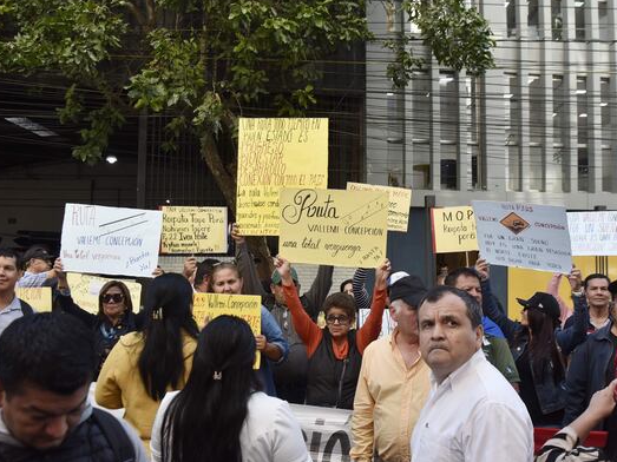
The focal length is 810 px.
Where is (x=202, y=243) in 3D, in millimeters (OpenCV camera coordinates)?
(-1164, 136, 8848)

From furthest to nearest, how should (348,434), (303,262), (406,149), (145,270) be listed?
(406,149), (145,270), (303,262), (348,434)

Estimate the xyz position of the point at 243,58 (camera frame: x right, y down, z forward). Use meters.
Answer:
(-1.08, -2.87, 13.47)

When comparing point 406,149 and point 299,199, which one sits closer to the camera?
point 299,199

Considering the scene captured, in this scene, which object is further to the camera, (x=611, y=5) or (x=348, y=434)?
(x=611, y=5)

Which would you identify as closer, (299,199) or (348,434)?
(348,434)

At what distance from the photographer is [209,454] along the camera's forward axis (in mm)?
3161

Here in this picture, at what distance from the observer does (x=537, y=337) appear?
6.67m

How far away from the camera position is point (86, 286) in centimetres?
908

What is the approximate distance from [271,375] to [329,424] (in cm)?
80

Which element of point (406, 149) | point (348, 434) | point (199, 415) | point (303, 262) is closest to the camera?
point (199, 415)

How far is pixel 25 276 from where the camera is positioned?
27.0 ft

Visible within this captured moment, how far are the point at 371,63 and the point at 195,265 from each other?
1235 cm

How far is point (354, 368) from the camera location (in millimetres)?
5819

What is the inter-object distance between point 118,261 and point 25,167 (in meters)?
19.6

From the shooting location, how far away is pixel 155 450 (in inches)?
137

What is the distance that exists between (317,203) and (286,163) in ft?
1.95

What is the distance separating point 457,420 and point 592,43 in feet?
63.3

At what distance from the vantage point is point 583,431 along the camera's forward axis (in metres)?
2.74

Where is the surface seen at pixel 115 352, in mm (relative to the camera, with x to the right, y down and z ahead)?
(-997, 629, 4142)

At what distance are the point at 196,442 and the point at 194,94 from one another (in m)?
10.4

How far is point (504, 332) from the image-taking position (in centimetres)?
740

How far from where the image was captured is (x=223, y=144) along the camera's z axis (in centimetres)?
1806
